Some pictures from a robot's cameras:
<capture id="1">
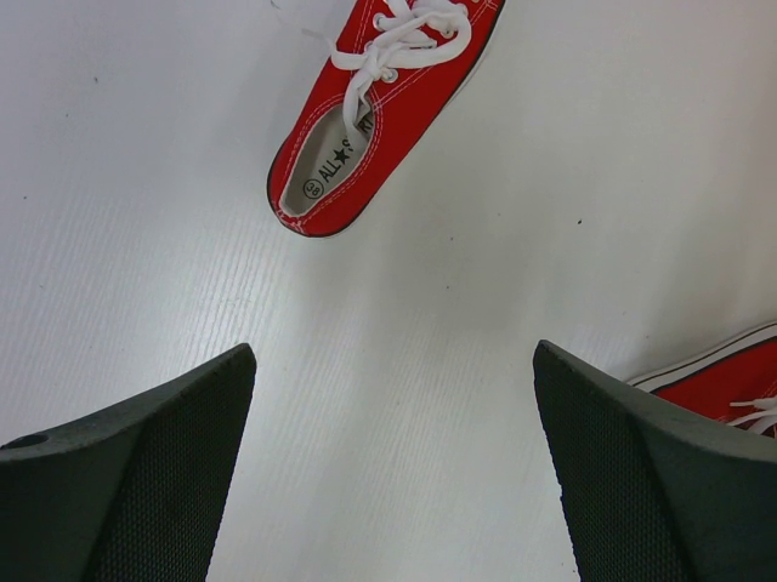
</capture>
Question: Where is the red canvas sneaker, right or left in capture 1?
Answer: Right

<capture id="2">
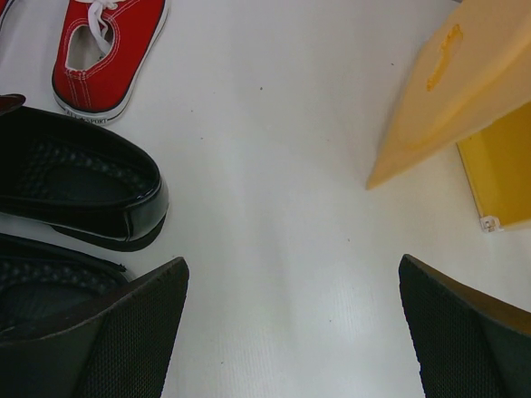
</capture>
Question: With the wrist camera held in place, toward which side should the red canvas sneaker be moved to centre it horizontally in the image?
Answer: Right

